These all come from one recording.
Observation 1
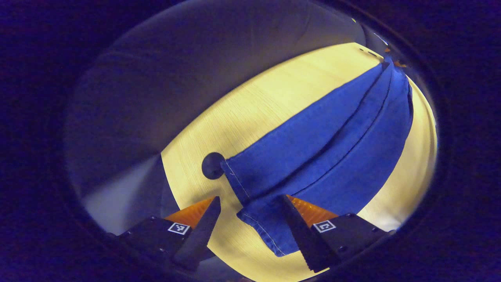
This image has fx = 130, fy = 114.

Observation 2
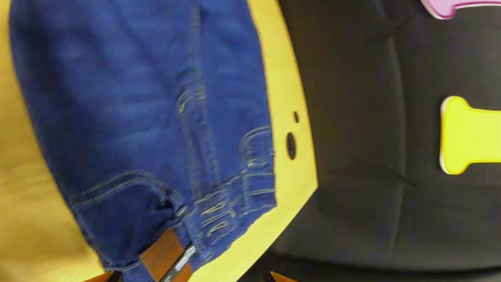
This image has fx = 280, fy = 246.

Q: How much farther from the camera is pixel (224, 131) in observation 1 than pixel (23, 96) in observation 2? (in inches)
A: 2.7 inches
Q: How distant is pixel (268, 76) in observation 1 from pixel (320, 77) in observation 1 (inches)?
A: 4.0 inches
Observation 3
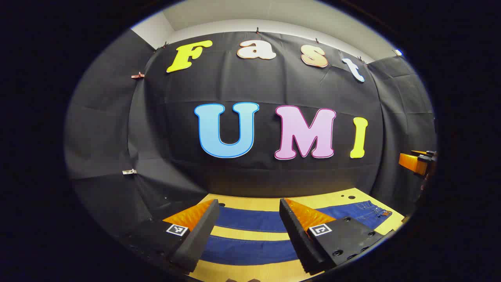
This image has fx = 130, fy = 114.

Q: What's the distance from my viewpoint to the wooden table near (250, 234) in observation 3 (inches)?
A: 16.0 inches
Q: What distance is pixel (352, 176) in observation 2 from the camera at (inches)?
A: 25.6 inches
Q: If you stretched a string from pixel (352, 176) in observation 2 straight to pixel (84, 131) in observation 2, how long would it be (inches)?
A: 24.5 inches
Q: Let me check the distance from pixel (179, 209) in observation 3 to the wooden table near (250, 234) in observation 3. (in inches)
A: 18.8 inches
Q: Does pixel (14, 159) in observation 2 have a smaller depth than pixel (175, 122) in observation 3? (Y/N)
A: Y
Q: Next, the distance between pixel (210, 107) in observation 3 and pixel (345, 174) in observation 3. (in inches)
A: 36.4 inches
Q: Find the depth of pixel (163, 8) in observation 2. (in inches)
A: 9.6 inches
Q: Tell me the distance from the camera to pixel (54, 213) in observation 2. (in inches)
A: 5.6 inches
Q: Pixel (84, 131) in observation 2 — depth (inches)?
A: 6.5 inches
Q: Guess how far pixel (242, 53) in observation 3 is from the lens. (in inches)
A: 20.6 inches
